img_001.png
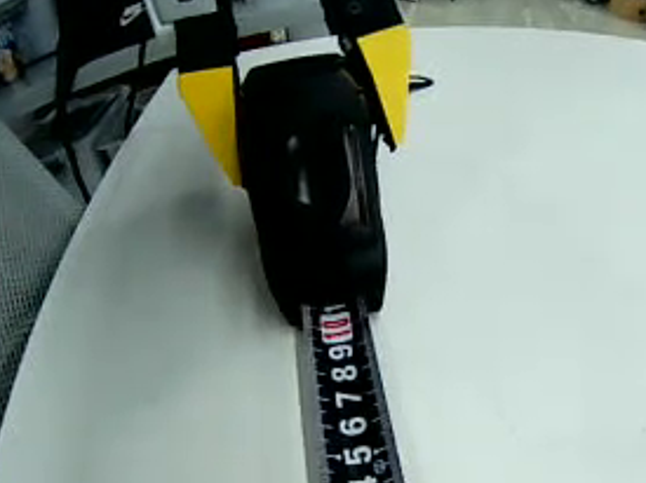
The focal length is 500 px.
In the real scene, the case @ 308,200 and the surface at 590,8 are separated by 4.625 metres, point to point.
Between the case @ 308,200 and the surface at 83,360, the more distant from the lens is the surface at 83,360.
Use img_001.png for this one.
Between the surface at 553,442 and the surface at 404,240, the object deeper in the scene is the surface at 404,240.
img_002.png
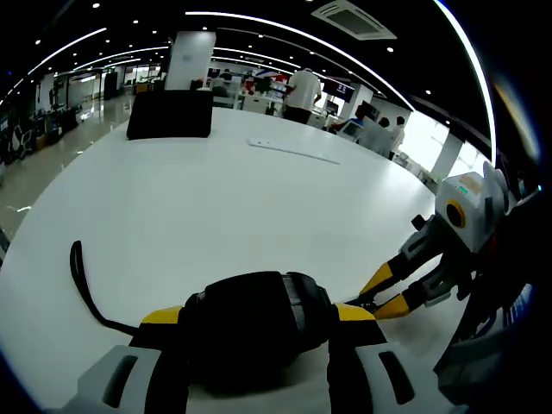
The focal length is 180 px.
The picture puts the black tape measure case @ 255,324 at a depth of 0.068 metres.
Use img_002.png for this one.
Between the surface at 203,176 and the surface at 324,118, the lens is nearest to the surface at 203,176.
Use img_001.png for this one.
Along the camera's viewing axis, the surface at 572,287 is 0.188 metres out.
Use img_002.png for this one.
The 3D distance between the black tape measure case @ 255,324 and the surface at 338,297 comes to 0.137 metres.
